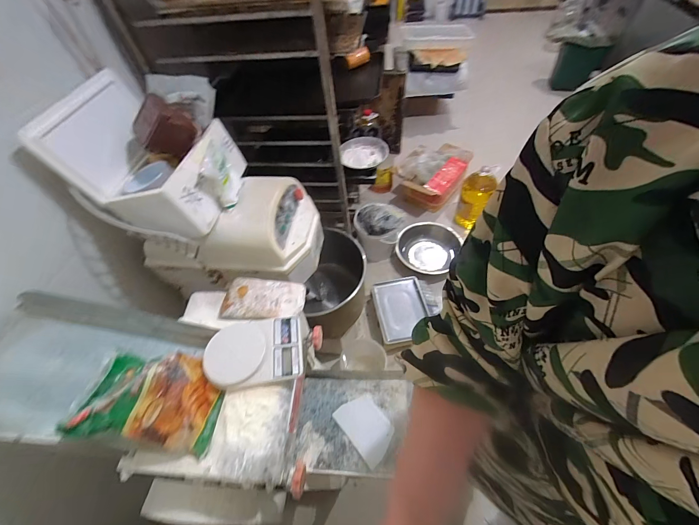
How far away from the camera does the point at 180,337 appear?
75.7cm

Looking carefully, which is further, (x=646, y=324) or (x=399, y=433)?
(x=399, y=433)

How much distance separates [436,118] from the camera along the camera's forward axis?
2.45 metres

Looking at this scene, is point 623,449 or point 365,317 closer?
point 623,449

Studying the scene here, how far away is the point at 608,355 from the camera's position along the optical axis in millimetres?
186

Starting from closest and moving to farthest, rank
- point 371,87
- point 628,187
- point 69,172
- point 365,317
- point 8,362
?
1. point 628,187
2. point 8,362
3. point 69,172
4. point 371,87
5. point 365,317

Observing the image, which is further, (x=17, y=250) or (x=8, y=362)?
(x=17, y=250)

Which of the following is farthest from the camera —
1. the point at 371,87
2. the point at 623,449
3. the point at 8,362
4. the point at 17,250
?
the point at 371,87

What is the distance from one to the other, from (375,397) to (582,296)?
0.88 metres

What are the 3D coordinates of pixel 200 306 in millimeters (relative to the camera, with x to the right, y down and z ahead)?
(-409, 120, 814)

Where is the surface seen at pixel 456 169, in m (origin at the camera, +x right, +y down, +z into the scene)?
(0.689, -0.603, 1.926)

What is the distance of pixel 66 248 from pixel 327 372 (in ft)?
3.03

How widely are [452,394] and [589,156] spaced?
0.24 meters

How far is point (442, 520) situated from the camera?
0.28 meters

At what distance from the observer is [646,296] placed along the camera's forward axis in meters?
0.18

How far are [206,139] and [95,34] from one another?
16.34 inches

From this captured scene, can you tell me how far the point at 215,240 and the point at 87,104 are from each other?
1.577 feet

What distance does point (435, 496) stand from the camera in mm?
286

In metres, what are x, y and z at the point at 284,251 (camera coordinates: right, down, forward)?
(-0.201, -0.034, 0.909)

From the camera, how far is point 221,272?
0.97 m

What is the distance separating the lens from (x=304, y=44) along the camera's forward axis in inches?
39.65

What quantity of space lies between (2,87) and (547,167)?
1.13m

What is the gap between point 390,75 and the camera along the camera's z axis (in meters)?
1.88
